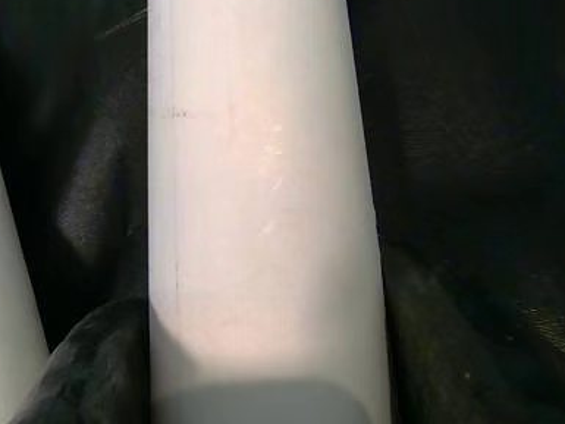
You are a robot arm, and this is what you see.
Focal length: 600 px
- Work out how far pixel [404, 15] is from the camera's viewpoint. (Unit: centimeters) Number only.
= 12
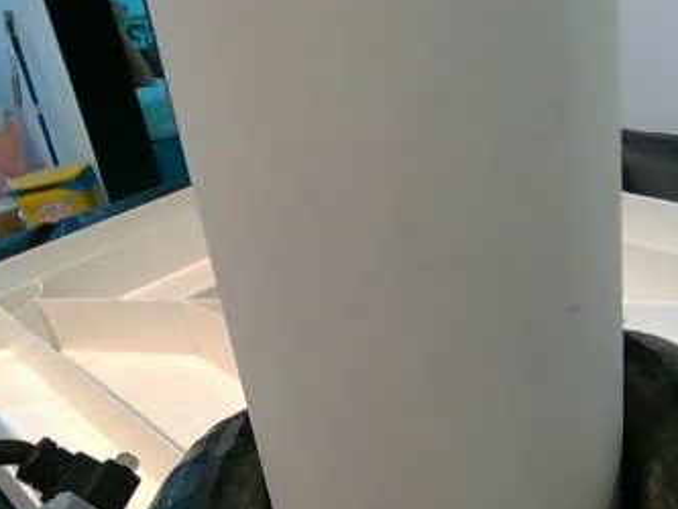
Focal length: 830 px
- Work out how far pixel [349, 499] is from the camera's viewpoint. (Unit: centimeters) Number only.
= 6
